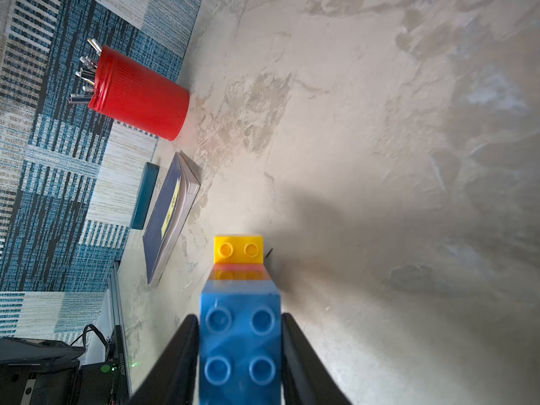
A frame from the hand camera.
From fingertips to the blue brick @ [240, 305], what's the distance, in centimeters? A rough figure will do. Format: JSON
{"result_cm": 2}
